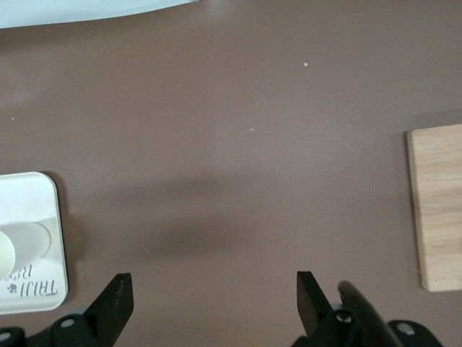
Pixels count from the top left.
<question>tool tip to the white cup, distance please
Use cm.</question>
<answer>36.5 centimetres</answer>
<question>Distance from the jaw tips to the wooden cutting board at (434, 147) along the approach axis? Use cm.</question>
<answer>24.4 centimetres</answer>
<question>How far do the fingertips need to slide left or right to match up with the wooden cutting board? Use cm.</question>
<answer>right 30.5 centimetres</answer>
